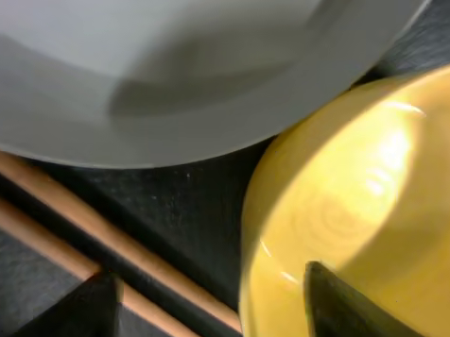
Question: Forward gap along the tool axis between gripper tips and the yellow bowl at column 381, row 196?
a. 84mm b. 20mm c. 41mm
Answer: c.

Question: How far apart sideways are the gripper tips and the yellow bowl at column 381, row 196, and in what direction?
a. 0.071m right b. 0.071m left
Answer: a.

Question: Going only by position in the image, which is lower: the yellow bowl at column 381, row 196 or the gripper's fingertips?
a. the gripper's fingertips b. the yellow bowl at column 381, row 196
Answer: a.

